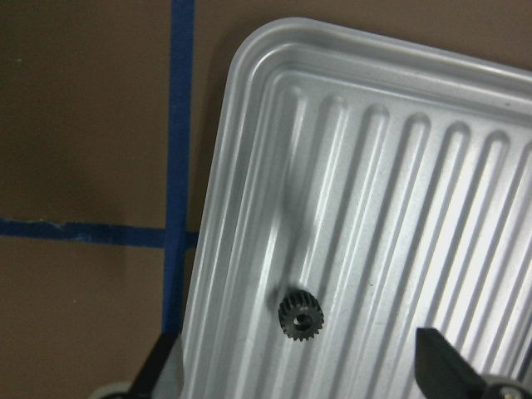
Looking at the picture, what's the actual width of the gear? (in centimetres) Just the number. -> 2.0
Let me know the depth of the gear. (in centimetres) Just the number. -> 18.3
